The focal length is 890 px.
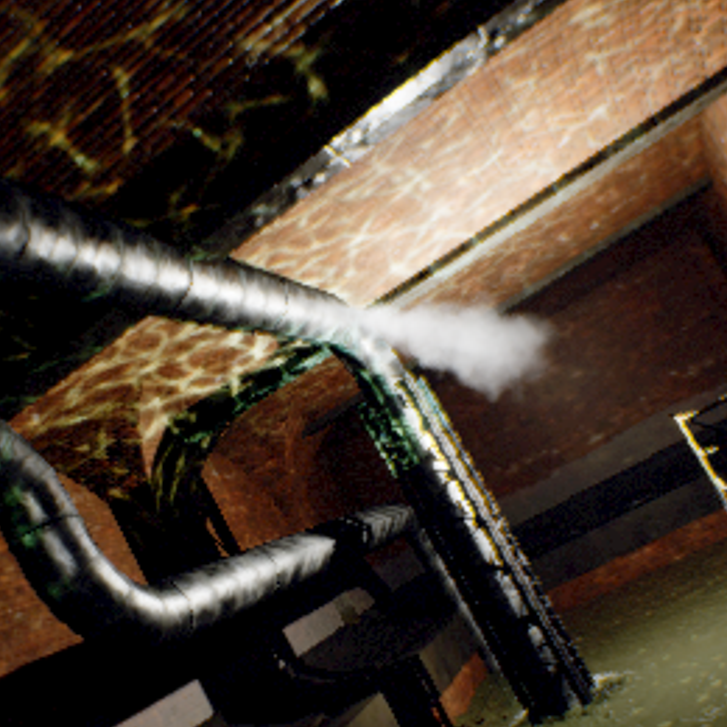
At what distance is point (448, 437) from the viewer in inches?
471

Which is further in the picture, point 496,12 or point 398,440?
point 398,440

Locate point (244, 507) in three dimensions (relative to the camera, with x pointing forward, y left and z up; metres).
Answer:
(16.07, 2.22, -2.71)

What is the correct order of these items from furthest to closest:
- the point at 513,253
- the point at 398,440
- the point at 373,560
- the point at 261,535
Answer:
the point at 373,560 → the point at 261,535 → the point at 513,253 → the point at 398,440

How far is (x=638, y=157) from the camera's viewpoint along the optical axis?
13842 millimetres

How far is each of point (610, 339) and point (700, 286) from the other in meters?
2.03

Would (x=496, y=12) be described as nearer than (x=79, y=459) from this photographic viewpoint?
Yes

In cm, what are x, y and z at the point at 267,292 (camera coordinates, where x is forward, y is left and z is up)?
(865, 95, 62)

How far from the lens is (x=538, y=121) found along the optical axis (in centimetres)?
1005

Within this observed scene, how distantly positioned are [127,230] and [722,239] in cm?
1383

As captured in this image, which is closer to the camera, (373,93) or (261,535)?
(373,93)

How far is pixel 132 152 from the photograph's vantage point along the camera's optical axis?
6.15 metres

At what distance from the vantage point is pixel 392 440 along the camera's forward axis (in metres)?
11.7

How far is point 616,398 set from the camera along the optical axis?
20471 mm

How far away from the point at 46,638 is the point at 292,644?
5.83 m

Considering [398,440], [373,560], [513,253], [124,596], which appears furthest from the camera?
[373,560]

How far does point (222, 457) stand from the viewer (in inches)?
648

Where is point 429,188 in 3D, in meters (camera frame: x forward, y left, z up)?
(10.17, -0.65, 1.79)

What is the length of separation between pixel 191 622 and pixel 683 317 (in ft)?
50.3

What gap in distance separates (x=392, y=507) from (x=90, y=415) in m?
5.89

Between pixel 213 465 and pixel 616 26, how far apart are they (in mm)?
9805

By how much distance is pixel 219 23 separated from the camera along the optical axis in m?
5.61

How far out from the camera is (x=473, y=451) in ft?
70.0
